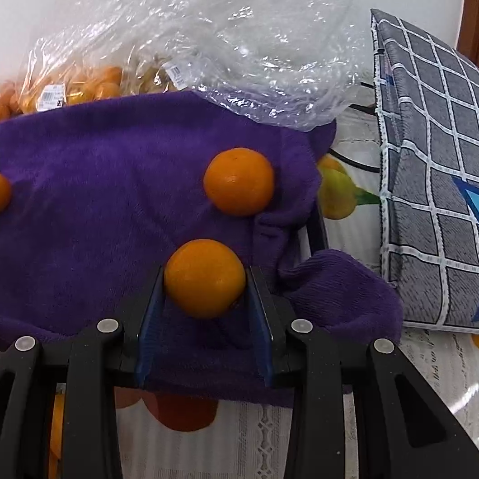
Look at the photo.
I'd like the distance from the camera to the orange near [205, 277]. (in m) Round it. 0.10 metres or so.
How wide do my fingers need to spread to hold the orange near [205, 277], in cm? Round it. I'd say 3 centimetres.
